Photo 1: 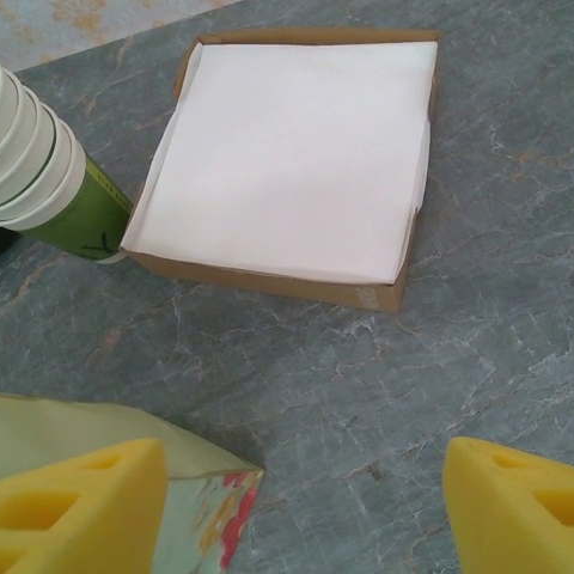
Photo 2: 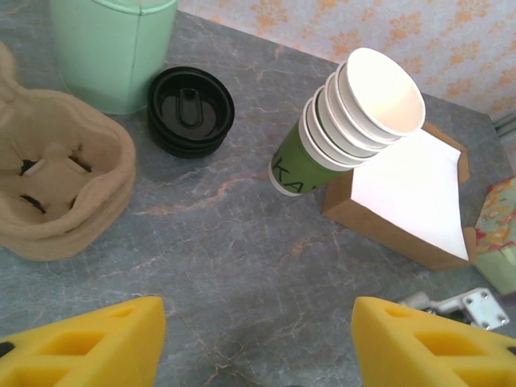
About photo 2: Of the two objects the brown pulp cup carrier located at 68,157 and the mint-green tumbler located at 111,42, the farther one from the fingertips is the mint-green tumbler.
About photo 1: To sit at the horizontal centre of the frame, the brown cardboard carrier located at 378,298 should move left.
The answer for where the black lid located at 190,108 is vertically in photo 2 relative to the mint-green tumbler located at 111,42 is down.
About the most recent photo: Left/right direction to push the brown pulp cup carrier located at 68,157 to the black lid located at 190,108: right.
